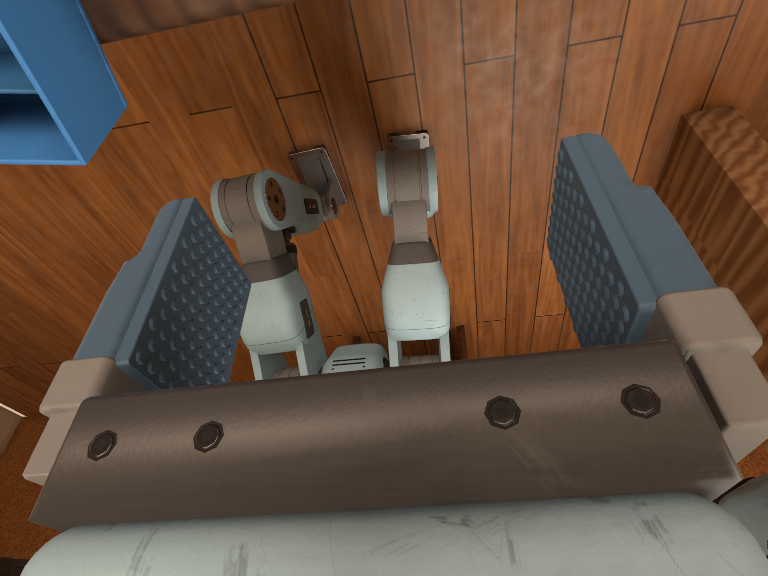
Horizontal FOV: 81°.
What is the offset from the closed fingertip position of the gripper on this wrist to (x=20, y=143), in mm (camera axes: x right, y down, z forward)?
(-310, -104, 255)

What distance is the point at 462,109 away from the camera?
127.5cm

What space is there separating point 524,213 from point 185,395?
5.290ft

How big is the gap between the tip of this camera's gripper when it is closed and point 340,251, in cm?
161.5

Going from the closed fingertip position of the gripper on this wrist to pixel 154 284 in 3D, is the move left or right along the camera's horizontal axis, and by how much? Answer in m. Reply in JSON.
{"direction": "left", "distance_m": 0.051}

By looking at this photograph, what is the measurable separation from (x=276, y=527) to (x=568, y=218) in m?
0.09

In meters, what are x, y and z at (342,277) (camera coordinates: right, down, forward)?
(-0.171, -0.043, 1.852)

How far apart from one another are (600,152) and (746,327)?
0.05 meters

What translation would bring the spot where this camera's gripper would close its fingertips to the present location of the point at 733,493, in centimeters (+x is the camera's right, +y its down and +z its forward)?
(26.1, 17.2, 20.5)

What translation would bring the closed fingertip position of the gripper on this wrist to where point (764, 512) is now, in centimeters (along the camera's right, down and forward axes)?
(26.6, 17.5, 18.4)

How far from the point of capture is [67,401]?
8.3cm

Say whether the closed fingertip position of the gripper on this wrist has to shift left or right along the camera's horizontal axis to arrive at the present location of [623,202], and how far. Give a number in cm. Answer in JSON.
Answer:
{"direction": "right", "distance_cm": 4.9}

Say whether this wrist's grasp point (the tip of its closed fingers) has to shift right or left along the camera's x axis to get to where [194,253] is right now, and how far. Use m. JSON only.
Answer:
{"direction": "left", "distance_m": 0.048}

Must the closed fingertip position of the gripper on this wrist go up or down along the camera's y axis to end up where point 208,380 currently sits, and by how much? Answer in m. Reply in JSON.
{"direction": "down", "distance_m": 0.043}

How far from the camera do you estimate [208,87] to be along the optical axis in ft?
4.04

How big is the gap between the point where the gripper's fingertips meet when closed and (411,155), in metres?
0.78

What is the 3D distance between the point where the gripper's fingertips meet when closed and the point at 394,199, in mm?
769

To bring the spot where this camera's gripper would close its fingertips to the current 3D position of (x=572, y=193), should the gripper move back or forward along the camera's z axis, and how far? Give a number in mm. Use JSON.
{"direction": "back", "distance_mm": 27}

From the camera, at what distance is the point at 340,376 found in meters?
0.07

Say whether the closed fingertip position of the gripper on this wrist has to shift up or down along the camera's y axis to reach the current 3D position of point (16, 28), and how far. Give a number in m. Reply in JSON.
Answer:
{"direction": "up", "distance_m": 0.154}
